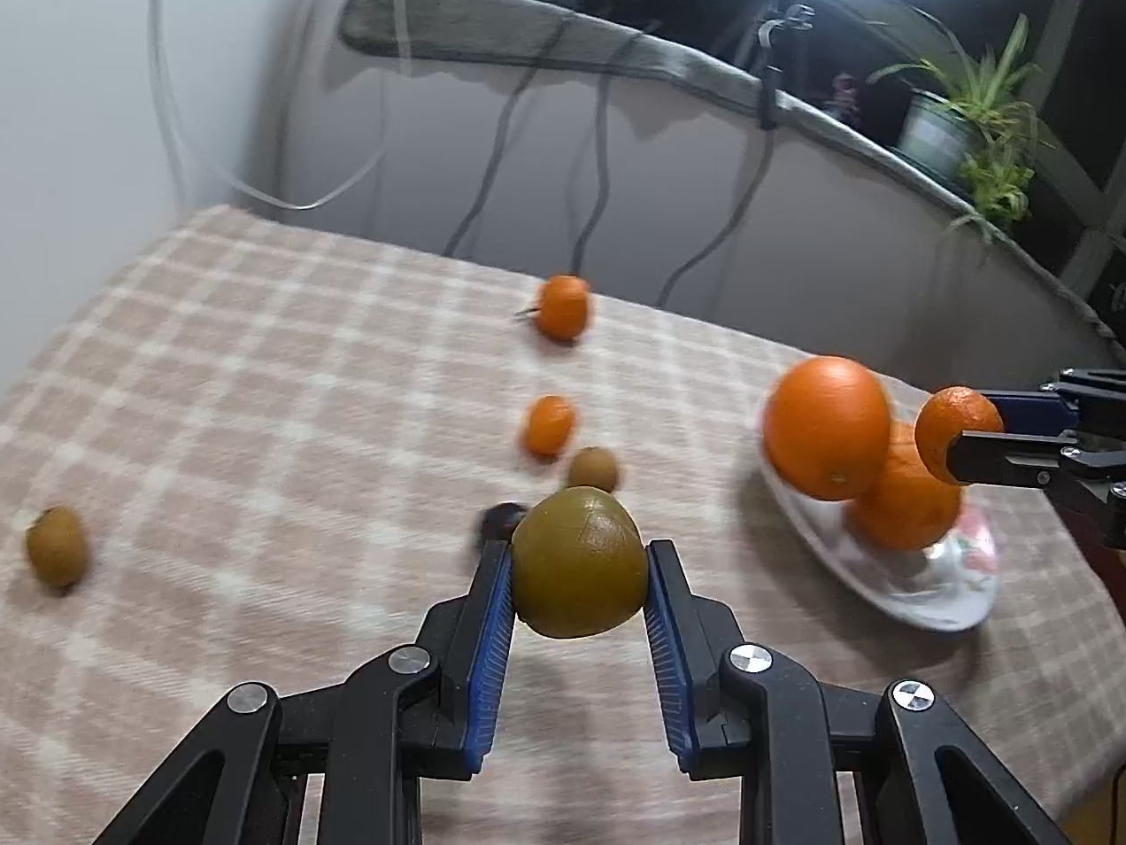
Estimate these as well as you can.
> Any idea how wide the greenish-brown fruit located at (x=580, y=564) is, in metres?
About 0.027 m.
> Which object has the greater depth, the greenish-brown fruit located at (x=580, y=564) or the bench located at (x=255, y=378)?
It would be the bench.
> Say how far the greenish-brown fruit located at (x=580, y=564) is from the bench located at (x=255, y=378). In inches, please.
approx 7.8 in
